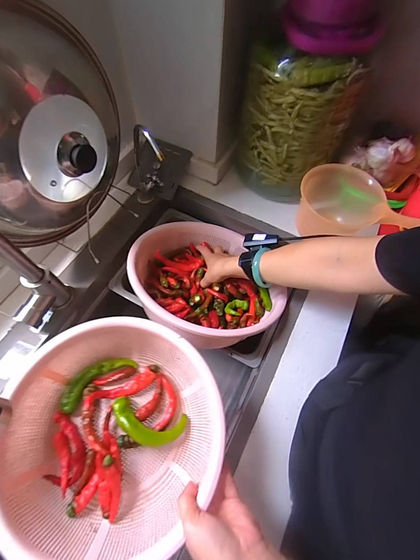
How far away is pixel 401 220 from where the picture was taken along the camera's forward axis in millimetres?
511

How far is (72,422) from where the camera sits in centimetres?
43.0

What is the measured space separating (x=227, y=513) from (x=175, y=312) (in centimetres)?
30.6

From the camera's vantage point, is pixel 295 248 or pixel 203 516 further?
pixel 295 248

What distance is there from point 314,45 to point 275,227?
1.072ft

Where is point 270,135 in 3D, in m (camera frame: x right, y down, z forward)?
(0.114, -0.273, 0.520)

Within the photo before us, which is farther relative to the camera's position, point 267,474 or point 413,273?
point 267,474

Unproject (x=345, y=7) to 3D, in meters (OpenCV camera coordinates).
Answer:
(0.190, -0.382, 0.380)

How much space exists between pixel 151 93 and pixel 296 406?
775mm

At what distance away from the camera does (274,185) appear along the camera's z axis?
61.6cm

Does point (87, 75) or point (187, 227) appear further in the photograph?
point (187, 227)

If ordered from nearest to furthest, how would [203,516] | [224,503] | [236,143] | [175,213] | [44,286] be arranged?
[203,516], [224,503], [44,286], [236,143], [175,213]

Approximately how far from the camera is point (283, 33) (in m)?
0.433

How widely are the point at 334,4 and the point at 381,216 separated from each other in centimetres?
33.1

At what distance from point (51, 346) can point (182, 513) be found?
0.255 metres

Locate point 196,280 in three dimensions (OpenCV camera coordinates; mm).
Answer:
(-28, -3, 640)

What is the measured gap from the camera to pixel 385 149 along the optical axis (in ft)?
1.770

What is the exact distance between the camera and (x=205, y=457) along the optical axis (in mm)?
385

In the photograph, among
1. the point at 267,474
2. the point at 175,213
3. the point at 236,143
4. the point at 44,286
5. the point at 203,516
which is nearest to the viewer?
the point at 203,516

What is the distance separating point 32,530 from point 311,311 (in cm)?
49.8

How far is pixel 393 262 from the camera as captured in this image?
1.056 feet

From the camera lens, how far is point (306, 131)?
49.4 cm

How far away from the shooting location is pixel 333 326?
0.532m
